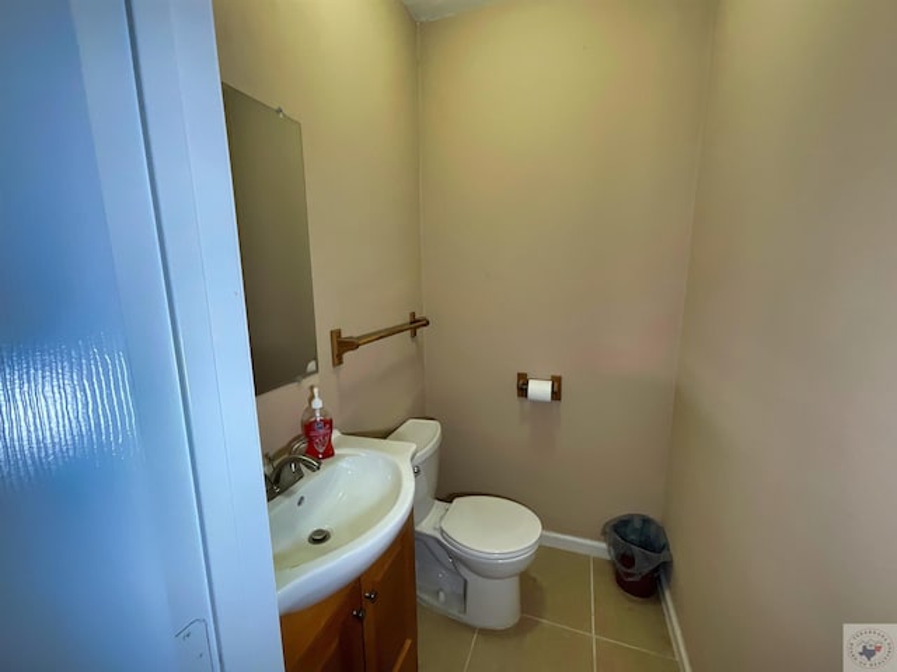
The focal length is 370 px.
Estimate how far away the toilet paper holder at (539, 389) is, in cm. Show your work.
Edges: (516, 385), (562, 390)
Actual size: about 23.2 cm
Size in the image = sqrt((562 - 516)^2 + (390 - 385)^2) = 46 px
Depth = focal length * actual size / size in the image = 370 * 23.2 / 46 = 186.6 cm
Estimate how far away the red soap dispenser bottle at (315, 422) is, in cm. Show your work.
Edges: (316, 385), (318, 460)
Actual size: about 21.9 cm
Size in the image = sqrt((318 - 316)^2 + (460 - 385)^2) = 75 px
Depth = focal length * actual size / size in the image = 370 * 21.9 / 75 = 108.0 cm
